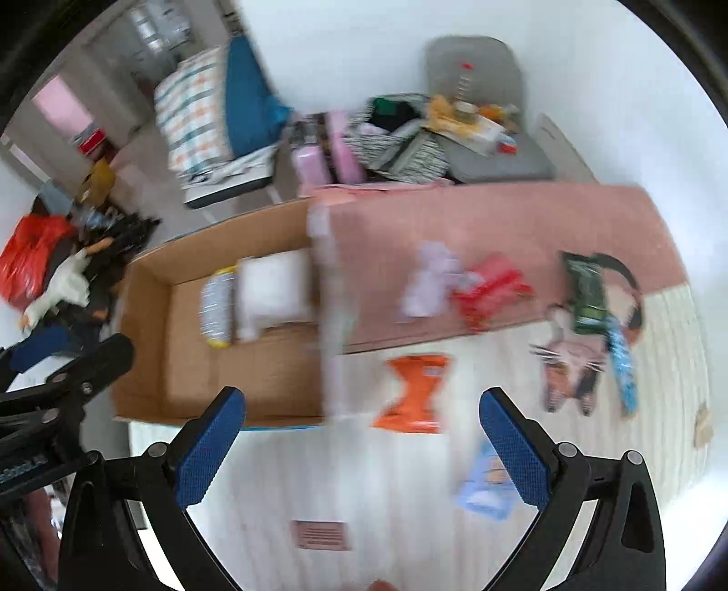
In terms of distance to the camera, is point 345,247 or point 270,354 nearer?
point 270,354

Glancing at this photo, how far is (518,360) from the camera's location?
12.65 inches

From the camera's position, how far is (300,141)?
855mm

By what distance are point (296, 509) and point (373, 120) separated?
1150 mm

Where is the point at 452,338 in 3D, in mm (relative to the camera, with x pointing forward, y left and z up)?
(344, -115, -38)

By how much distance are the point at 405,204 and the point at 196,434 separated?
1.374 ft

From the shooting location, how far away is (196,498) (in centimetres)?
5.9

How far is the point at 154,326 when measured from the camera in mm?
383

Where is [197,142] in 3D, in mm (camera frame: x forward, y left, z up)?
(806, 637, 645)

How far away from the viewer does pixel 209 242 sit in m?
0.36

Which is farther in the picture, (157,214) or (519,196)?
(157,214)

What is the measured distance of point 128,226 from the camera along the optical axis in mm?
1320

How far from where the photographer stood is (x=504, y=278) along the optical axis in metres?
0.33

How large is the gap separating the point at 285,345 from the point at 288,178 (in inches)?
43.27

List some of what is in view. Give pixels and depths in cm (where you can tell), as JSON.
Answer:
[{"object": "lilac cloth", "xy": [430, 277], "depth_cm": 33.3}, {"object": "white pillow-like bag", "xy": [273, 291], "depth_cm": 33.1}, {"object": "striped cloth", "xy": [364, 491], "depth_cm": 29.9}, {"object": "orange packet", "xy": [414, 391], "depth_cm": 32.1}, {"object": "blue stick", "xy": [621, 364]}, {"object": "red packet", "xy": [494, 287], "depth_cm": 32.7}]

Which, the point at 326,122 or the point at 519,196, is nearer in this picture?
the point at 519,196

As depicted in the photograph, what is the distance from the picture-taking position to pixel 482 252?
0.37 meters

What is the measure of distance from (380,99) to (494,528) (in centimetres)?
125.2
